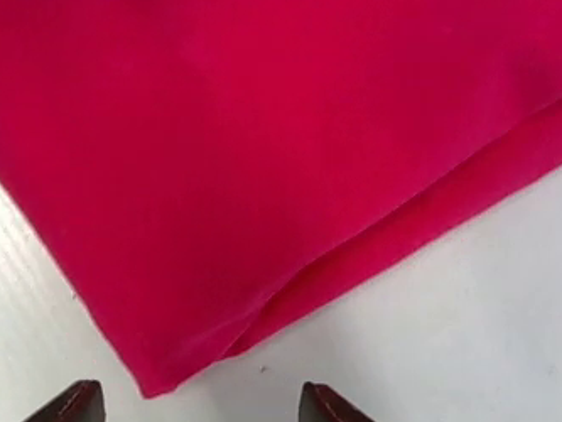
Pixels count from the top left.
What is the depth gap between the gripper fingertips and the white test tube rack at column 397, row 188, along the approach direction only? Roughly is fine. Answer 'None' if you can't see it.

None

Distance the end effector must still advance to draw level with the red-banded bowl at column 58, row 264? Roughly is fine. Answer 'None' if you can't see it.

None

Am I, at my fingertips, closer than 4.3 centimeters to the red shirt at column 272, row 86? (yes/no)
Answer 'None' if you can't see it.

No

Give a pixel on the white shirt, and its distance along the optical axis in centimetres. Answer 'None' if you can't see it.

None

